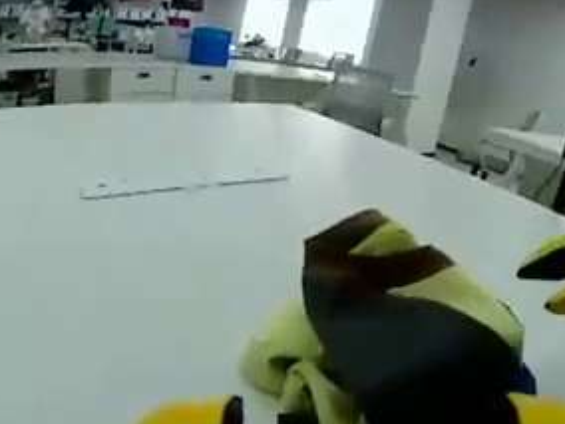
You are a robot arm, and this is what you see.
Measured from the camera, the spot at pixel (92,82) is 7.6ft away.
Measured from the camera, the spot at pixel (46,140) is 2.1ft away.
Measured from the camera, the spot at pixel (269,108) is 3.9ft away.
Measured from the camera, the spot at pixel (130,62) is 7.4ft away.
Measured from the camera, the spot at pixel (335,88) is 9.8ft away.
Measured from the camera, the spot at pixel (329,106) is 9.8ft away.
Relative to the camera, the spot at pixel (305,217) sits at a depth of 1.6ft.
